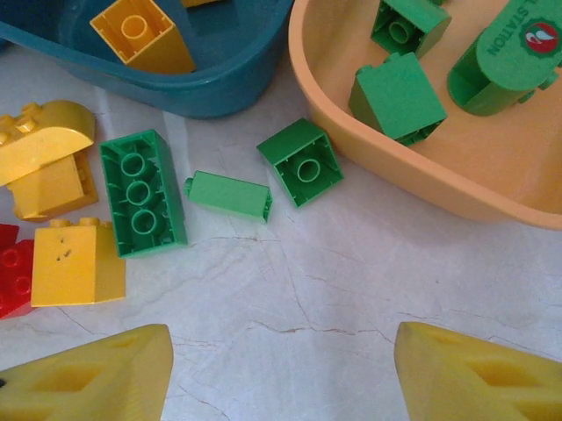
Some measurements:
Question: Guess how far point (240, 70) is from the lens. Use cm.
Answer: 14.4 cm

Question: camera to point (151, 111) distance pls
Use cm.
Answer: 21.2 cm

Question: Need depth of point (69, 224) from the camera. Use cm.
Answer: 17.6 cm

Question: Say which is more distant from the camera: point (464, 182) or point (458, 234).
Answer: point (458, 234)

